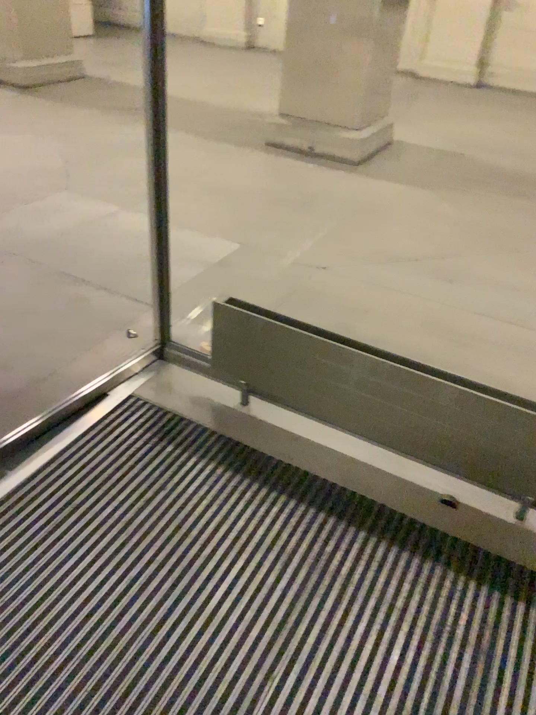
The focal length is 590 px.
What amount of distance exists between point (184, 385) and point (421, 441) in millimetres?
894

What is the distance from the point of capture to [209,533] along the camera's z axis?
1.69m

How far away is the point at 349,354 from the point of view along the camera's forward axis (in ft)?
5.99

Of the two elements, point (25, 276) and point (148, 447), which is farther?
point (25, 276)

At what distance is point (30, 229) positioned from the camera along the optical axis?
3.27 meters

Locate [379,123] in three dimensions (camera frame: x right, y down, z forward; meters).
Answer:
(0.91, -1.82, 4.75)

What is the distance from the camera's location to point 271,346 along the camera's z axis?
1.96 m

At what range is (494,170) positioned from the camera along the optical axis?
488cm

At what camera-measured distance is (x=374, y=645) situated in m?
1.45

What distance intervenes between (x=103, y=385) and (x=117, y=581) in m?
0.83

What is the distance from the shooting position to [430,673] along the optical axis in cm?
140

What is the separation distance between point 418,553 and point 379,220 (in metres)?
2.54

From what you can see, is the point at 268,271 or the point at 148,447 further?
the point at 268,271

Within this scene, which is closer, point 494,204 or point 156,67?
point 156,67

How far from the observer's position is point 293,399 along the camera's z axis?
206cm

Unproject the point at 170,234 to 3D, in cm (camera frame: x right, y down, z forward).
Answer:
(-55, -65, 334)

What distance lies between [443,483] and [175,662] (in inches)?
39.3

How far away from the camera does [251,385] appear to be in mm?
2154

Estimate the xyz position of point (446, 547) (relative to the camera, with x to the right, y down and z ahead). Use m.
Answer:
(0.52, 0.57, 1.71)

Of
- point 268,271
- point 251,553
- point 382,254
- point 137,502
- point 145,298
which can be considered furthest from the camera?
point 382,254

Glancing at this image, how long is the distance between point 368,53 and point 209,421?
3.45 m

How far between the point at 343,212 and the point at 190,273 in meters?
1.34

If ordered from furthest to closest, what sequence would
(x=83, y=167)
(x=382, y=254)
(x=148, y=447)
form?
(x=83, y=167)
(x=382, y=254)
(x=148, y=447)
